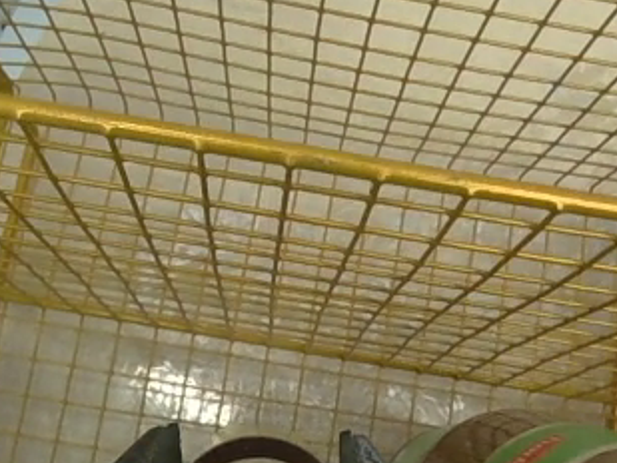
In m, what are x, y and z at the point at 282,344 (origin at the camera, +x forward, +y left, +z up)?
(0.302, 0.010, -0.044)

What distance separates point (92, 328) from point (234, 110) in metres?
0.109

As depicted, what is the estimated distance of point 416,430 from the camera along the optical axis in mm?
296

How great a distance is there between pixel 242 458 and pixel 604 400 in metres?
0.210

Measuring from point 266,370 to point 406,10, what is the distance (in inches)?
6.70

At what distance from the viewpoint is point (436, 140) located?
326 millimetres

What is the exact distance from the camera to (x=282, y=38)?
349mm

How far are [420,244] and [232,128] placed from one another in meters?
0.092

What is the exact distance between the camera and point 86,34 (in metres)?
0.322

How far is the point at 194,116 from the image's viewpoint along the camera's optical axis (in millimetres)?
334

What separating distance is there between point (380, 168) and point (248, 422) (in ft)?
0.659

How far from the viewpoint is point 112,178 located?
0.324 m

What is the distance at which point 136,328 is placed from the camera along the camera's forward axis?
0.305 metres

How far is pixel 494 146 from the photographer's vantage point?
33.1cm

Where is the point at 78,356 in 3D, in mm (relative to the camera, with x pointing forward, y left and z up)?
(300, 90, -49)

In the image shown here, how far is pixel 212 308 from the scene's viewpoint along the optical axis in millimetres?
299

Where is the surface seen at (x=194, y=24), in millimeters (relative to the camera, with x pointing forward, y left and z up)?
(349, 49, 89)

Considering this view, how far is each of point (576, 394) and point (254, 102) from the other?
177 millimetres

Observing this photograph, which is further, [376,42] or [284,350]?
[376,42]
